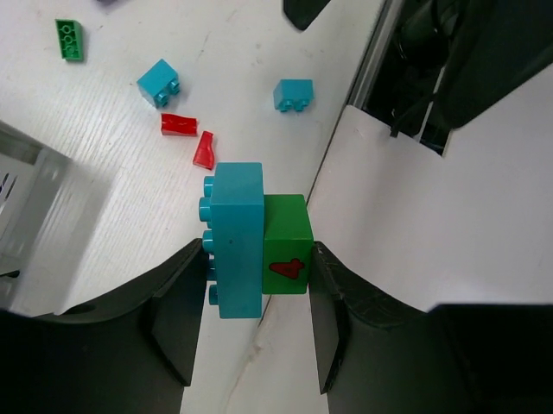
**Question:** Give me the width of the green brick located at 289,235, please. Measure in meters.
**Answer:** 0.019

**Question:** What would a ruler say the green brick located at 289,235 is, lengthwise? Measure in meters.
**Answer:** 0.043

